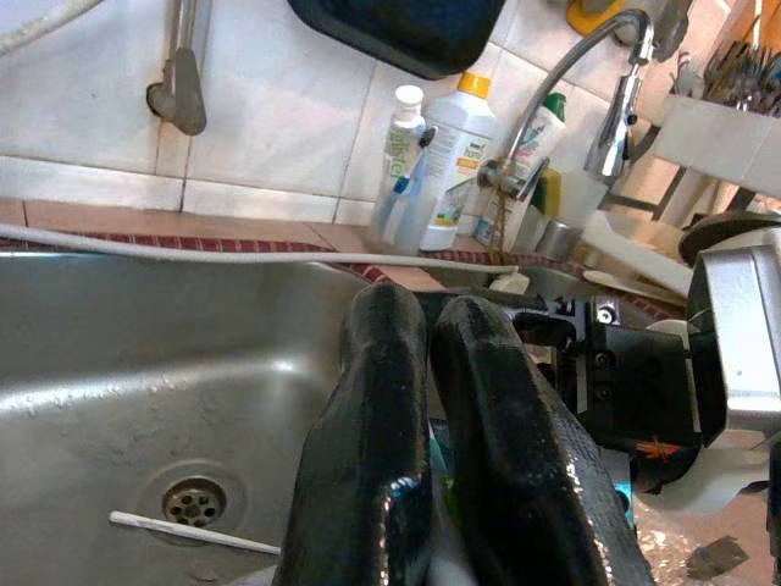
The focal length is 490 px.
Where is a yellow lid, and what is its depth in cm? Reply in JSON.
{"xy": [472, 84], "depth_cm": 60.7}
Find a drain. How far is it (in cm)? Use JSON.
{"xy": [197, 501], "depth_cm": 40.8}
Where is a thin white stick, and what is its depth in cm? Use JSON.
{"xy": [117, 518], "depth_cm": 36.8}
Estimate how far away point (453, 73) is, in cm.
60.7
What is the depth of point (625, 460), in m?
0.157
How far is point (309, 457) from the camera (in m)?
0.064
